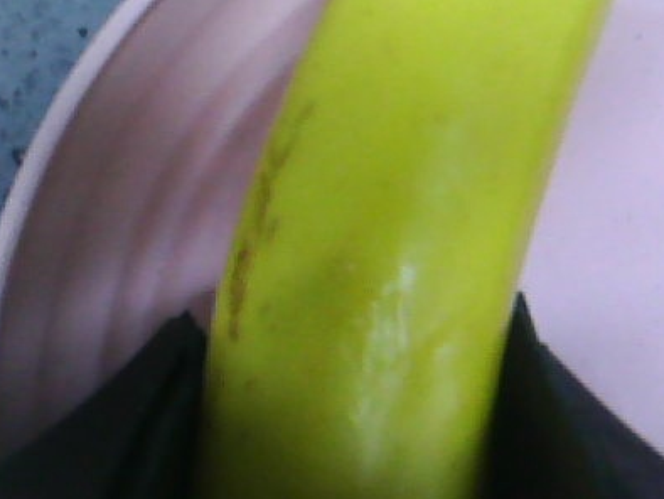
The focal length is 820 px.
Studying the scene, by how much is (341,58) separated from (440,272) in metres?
0.032

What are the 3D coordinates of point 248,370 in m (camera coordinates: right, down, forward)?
(-0.010, 0.015, 0.104)

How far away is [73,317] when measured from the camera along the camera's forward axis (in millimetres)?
124

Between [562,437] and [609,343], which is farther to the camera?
[609,343]

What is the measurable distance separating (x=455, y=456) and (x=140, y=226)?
60 millimetres

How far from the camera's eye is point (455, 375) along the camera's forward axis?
0.103 metres

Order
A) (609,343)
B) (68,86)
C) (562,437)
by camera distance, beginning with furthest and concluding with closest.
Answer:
(609,343) > (68,86) > (562,437)

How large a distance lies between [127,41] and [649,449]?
87 millimetres

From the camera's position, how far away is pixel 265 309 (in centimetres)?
10.4

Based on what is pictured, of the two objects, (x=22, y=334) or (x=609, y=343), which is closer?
(x=22, y=334)

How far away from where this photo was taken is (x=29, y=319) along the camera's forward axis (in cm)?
11.8

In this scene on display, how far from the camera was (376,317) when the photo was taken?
101 millimetres

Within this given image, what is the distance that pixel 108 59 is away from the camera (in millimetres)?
117

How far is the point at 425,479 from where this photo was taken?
10.1 cm

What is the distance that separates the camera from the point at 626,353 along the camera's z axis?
0.142m

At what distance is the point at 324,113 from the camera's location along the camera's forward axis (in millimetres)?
107

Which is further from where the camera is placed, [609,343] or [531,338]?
[609,343]

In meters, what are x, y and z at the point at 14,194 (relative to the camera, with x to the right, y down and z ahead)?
(-0.043, -0.007, 0.113)

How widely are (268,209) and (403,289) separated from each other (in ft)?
0.068

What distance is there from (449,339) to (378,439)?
0.049ft

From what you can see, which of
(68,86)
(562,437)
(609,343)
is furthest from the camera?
(609,343)

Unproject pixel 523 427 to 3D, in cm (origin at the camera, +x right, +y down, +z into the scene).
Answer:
(2.4, 2.2, 10.5)

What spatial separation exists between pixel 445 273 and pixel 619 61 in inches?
2.76
